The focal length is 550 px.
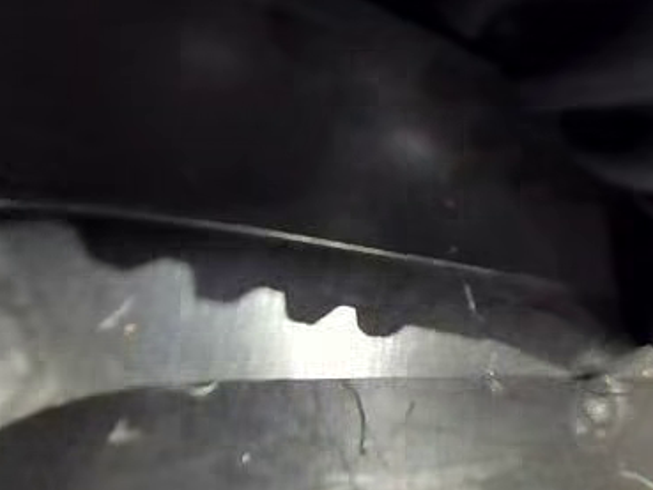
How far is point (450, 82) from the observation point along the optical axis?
104mm

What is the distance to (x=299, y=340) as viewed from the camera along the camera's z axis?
10.1cm

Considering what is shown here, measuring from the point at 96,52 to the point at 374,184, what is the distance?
0.156 feet

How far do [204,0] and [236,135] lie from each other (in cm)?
1.8

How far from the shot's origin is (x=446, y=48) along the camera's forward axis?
0.329 ft

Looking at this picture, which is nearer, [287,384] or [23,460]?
[23,460]

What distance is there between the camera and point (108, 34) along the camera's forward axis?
0.310 feet

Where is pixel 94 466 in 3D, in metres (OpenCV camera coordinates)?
(-0.032, 0.031, 0.081)

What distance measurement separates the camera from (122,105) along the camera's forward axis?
3.73 inches

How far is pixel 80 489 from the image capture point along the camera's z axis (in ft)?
0.257

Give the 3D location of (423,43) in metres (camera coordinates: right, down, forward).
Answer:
(0.017, -0.033, 0.099)

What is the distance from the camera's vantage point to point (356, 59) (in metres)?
0.096

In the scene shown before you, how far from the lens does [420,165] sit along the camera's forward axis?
113 mm

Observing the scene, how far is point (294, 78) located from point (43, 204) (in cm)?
4.1

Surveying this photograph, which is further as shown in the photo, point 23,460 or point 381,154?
point 381,154

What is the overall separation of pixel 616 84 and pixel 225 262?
2.75 inches

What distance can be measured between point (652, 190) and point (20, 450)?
10.2 centimetres

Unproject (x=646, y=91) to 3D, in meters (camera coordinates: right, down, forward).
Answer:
(0.050, -0.024, 0.085)

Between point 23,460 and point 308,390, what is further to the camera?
point 308,390

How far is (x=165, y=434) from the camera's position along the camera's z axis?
0.089 metres

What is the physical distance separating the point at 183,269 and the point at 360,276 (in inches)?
1.26
